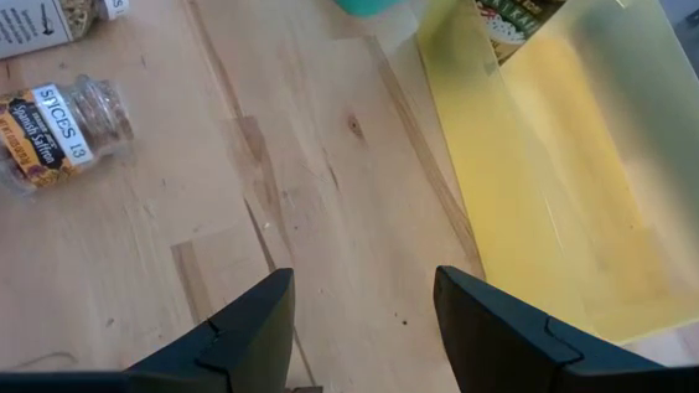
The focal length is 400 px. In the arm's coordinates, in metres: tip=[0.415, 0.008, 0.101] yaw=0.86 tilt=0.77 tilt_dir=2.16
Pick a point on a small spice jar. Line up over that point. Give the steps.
Small spice jar: pixel (46, 124)
Spot straight below the gripper: (301, 333)
Gap right in the image ≈ -0.118 m
Gap up in the image ≈ 0.075 m
Image right, in the arm's axes = (cos(yaw), sin(yaw)) = (cos(0.86), sin(0.86)) = (0.652, 0.758)
Image up, in the arm's axes = (-sin(yaw), cos(yaw)) = (-0.758, 0.652)
Move = gap right × image right + gap up × image up = -0.118 × (0.652, 0.758) + 0.075 × (-0.758, 0.652) = (-0.134, -0.041) m
Target = tip + move = (0.415, 0.008) + (-0.134, -0.041) = (0.281, -0.033) m
Distance to move = √((-0.134)² + (-0.041)²) = 0.140 m
Lined up already (within 0.02 m)? 0.140 ≥ 0.02, so no
